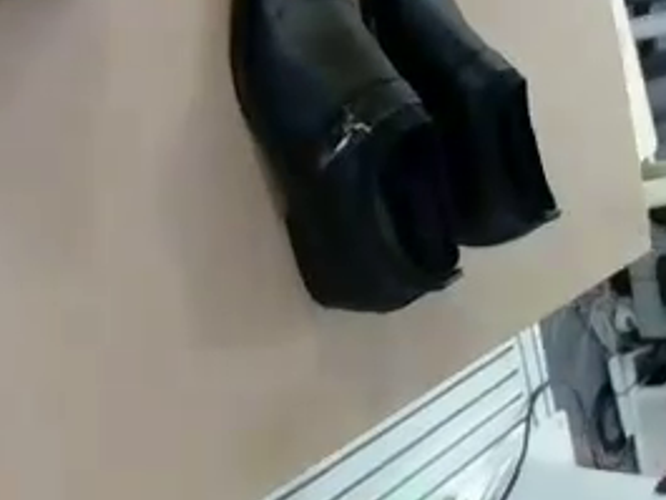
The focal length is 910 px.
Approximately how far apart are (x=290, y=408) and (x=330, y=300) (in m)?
0.077

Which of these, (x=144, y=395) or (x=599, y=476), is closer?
(x=144, y=395)

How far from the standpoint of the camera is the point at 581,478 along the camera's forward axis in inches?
37.22

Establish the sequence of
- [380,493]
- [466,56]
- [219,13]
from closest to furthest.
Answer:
[219,13] < [466,56] < [380,493]

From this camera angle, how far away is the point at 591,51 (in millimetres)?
933

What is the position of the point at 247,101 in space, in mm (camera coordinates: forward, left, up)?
(587, 56, 96)

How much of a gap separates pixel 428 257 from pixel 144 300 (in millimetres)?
180

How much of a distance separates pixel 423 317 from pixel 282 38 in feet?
0.838

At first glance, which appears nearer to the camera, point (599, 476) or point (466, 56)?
point (466, 56)

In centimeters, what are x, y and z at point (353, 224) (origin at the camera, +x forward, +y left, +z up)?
(56.4, -1.2, 1.6)

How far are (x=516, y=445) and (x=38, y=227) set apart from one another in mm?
704

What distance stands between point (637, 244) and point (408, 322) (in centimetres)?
41.3

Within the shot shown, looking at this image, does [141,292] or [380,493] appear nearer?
[141,292]

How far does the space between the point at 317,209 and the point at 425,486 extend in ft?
1.442

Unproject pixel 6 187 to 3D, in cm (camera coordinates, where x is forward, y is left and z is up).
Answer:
(46.8, 17.4, 3.6)

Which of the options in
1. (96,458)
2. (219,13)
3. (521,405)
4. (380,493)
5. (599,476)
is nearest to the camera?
(96,458)

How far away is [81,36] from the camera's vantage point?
505 mm

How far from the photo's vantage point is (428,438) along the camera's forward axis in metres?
0.917

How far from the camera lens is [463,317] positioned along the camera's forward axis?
0.748 meters

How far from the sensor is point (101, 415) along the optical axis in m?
0.502

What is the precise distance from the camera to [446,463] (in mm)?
932

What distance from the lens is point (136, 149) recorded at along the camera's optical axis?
530 mm

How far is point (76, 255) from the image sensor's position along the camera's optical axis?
49.7 centimetres
